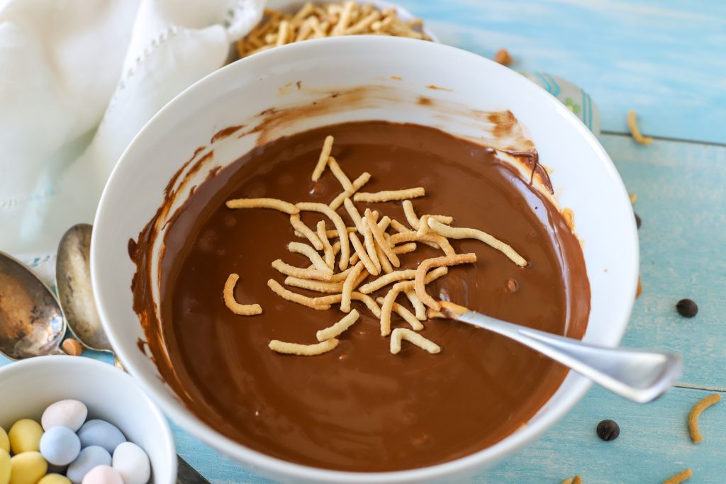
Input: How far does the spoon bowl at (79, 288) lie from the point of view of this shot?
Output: Its depth is about 49.1 cm.
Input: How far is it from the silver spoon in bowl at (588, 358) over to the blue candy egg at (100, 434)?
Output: The distance is about 20.1 cm.
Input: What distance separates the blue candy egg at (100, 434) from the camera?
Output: About 43.7 cm from the camera.
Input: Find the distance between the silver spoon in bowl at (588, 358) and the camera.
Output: Somewhere near 38.0 cm.
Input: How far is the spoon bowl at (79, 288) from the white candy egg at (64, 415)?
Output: That's roughly 7.4 cm.
